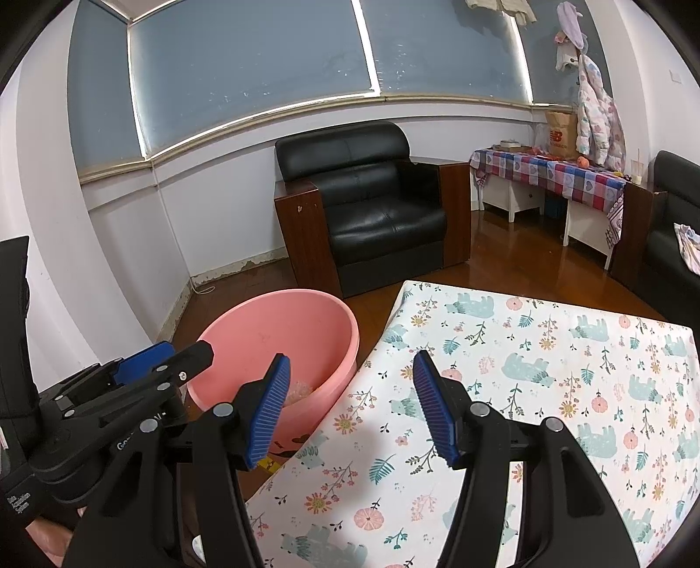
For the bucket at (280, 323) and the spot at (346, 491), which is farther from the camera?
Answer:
the bucket at (280, 323)
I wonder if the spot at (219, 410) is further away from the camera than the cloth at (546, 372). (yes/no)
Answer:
no
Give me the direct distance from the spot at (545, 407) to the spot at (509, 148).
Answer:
221.0 cm
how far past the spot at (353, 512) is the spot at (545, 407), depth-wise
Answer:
3.6 cm
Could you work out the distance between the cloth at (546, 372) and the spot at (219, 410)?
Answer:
30.5 cm
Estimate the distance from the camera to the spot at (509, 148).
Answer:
167.5 cm
